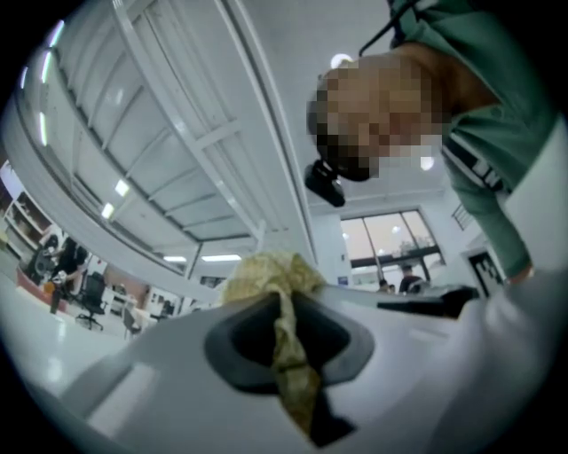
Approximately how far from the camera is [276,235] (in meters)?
2.59

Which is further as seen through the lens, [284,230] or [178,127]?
[284,230]

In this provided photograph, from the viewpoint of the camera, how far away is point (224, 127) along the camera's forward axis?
1012mm

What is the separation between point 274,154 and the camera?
117.2 centimetres

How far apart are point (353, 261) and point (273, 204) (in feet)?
10.74

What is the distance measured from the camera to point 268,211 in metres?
2.21

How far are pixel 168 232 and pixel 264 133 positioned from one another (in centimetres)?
344.5

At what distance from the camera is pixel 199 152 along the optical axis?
416mm

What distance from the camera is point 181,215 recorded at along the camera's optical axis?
751mm

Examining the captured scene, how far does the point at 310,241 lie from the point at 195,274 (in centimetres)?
536.5

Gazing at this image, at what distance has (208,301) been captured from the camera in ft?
1.30

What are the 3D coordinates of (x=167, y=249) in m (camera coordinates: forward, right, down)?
(3.507, -3.857, 0.698)

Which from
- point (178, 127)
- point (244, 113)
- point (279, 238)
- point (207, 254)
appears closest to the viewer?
point (178, 127)

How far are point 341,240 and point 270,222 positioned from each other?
8.954 feet

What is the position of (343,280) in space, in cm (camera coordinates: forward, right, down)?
(340.4, 161.5, 146.1)

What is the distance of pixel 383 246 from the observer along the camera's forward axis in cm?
391.1
